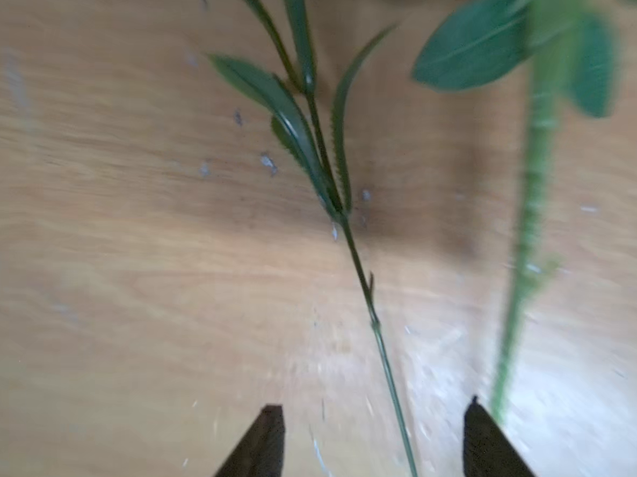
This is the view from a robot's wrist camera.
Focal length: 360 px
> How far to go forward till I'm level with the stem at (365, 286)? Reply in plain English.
The fingertips would come level with the stem at (365, 286) after a forward move of 0.048 metres.
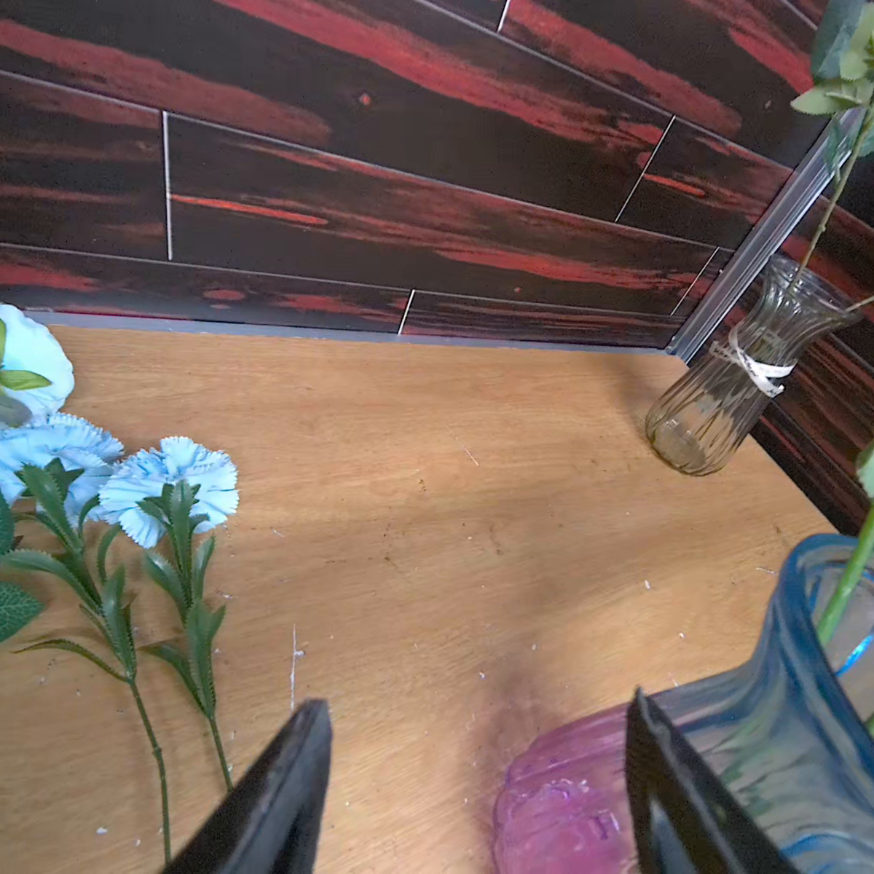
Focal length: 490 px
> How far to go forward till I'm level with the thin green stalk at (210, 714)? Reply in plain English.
The fingertips would come level with the thin green stalk at (210, 714) after a forward move of 0.099 metres.
